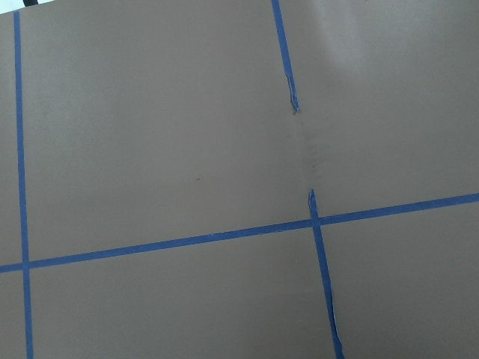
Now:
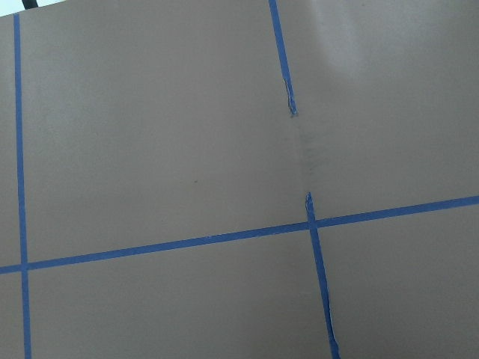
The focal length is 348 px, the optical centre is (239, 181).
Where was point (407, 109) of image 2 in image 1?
[411, 105]
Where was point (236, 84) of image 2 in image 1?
[238, 81]
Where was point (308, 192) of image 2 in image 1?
[311, 189]
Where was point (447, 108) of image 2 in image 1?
[452, 103]
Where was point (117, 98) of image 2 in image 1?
[118, 95]
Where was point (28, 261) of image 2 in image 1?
[30, 259]
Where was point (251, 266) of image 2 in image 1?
[253, 264]
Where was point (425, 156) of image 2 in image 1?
[429, 153]
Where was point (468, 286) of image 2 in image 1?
[473, 283]
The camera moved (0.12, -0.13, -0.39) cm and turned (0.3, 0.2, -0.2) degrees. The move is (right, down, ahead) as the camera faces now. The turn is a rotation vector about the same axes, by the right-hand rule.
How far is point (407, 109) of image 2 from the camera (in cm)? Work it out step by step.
Match in image 1: (411, 105)
Lens distortion: small
Without the rotation = (411, 105) rotated by (-0.3, -0.2, 0.2) degrees = (410, 108)
Parallax in x = 410 - 407 = 3 px, too small to triangulate
Estimated depth ~ 44.7 cm
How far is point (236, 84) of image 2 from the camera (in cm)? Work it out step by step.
Match in image 1: (238, 81)
Lens distortion: small
Without the rotation = (238, 81) rotated by (-0.3, -0.2, 0.2) degrees = (237, 83)
Parallax in x = 237 - 236 = 1 px, too small to triangulate
Estimated depth ~ 48.4 cm
